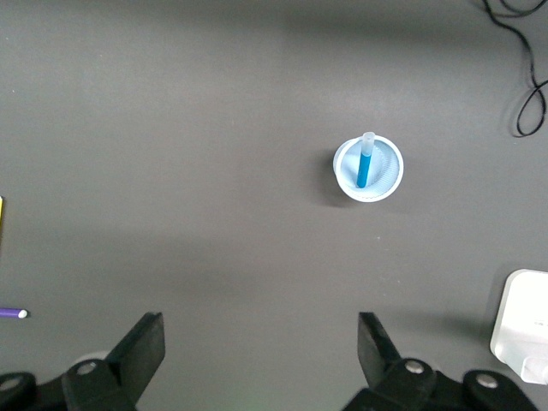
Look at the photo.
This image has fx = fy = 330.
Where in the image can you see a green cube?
I can't answer that: there isn't a green cube in the photo.
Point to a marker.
(364,167)
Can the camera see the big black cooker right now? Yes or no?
No.
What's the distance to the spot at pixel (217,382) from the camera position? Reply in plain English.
About 617 mm from the camera.
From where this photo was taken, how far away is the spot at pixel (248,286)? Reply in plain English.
It's roughly 583 mm from the lens.
